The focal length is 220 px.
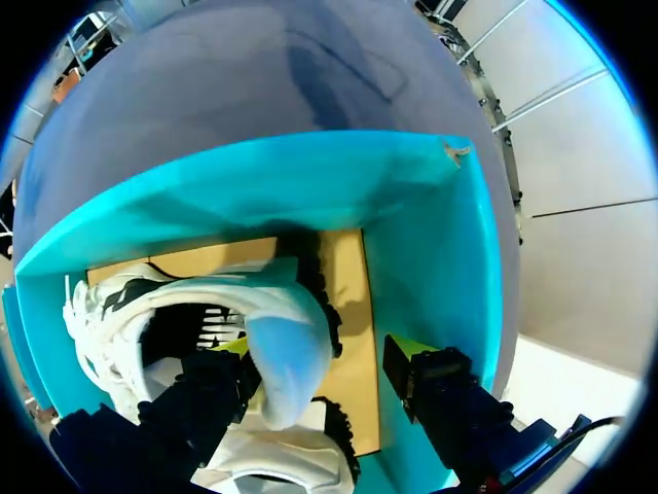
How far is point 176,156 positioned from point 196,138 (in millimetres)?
30

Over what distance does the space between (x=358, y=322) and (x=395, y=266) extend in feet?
0.268

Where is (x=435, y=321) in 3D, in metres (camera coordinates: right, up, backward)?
(0.049, -0.031, -0.086)

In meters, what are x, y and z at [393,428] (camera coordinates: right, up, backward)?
(0.062, -0.167, -0.148)

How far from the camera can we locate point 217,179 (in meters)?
0.052

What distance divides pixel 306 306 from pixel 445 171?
8.2 centimetres

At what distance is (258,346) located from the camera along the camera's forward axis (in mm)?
64

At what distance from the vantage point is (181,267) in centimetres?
17.0

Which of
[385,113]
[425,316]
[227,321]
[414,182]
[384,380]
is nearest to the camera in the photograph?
[414,182]

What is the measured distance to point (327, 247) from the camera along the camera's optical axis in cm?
18.3

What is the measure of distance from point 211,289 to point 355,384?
16.8cm

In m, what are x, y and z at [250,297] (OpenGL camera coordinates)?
(-0.034, -0.020, -0.090)

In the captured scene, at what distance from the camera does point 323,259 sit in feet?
0.601

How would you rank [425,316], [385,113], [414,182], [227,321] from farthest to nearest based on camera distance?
[385,113], [227,321], [425,316], [414,182]

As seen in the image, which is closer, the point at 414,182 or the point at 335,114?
the point at 414,182

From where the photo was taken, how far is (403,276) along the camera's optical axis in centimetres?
11.7

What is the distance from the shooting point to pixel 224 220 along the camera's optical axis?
0.098 meters

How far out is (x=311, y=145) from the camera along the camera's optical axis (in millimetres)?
49

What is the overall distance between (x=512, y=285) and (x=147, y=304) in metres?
0.370

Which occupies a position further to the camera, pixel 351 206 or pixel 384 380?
pixel 384 380

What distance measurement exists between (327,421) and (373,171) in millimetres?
203

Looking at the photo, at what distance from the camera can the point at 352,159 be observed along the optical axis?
0.054 m

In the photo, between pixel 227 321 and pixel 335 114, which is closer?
pixel 227 321
